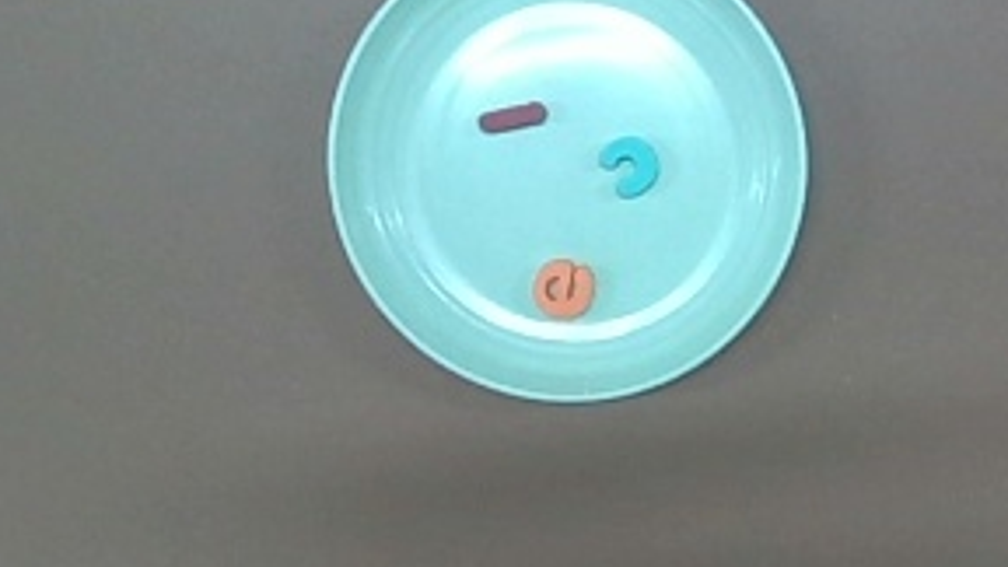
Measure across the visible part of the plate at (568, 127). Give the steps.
True span ~ 19.8 cm
Edges: (327, 162), (806, 162)
Span in pixels = 806 - 327 = 479 px
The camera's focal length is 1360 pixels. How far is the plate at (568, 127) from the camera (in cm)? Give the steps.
Distance from the camera = focal length * true span / span in pixels = 1360 * 19.8 / 479 = 56.2 cm
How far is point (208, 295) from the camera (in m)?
0.588
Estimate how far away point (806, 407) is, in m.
0.604
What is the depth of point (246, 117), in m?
0.579
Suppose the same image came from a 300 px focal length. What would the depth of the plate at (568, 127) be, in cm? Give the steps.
Distance from the camera = focal length * true span / span in pixels = 300 * 19.8 / 479 = 12.4 cm
